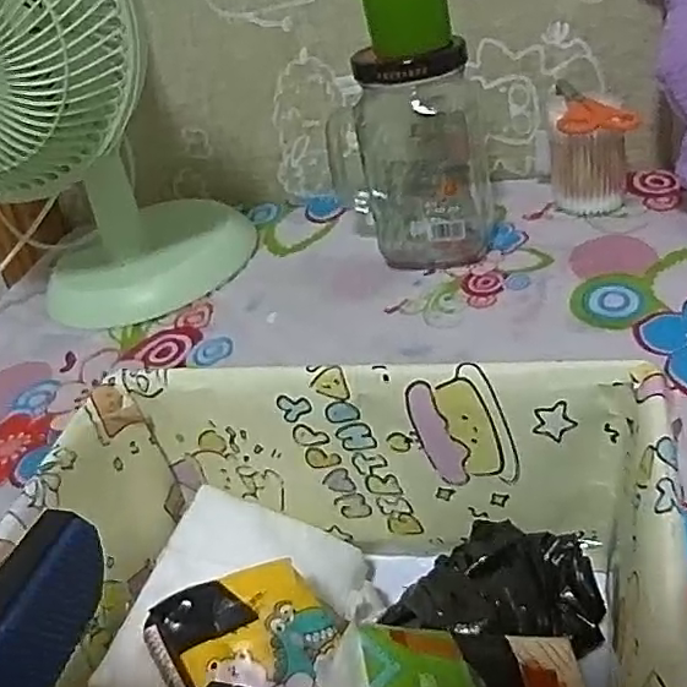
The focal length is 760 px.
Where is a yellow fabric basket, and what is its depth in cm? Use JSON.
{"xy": [399, 435], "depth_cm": 24.5}
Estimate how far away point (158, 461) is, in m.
0.271
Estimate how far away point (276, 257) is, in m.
0.544
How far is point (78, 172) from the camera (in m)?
0.436
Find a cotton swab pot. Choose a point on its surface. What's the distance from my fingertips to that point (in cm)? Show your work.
Where the fingertips would meet: pixel (412, 514), depth ~ 12.9 cm
Cotton swab pot: pixel (590, 165), depth ~ 50.3 cm
Forward = object depth - fingertip depth = 50.3 - 12.9 = 37.4 cm
Right of the fingertips ~ 12.6 cm
Down from the fingertips ~ -13.4 cm
Distance = sqrt(forward**2 + right**2 + down**2) = sqrt(37.4**2 + 12.6**2 + (-13.4)**2) = 41.7 cm
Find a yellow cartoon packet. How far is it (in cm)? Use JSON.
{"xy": [251, 620], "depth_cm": 19.8}
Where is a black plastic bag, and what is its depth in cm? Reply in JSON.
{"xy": [510, 570], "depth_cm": 22.5}
